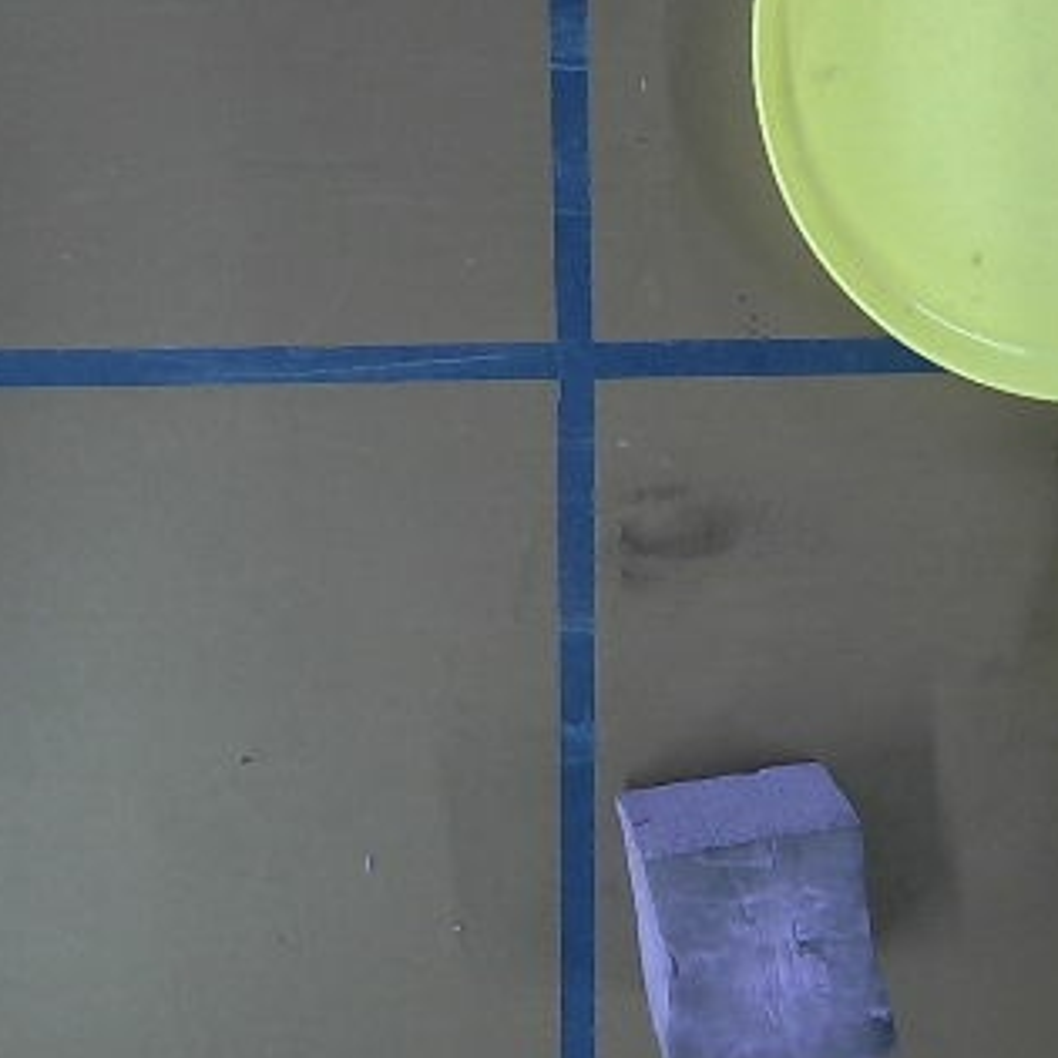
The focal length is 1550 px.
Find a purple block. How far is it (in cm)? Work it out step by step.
Pixel: (764, 989)
Opposite edges: (642, 945), (864, 908)
Apparent size = sqrt((864 - 642)^2 + (945 - 908)^2) = 225 px
Real size: about 5.6 cm
Depth = focal length * real size / apparent size = 1550 * 5.6 / 225 = 38.6 cm
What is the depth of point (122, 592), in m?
0.42
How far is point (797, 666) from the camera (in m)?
0.43
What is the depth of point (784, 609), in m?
0.43
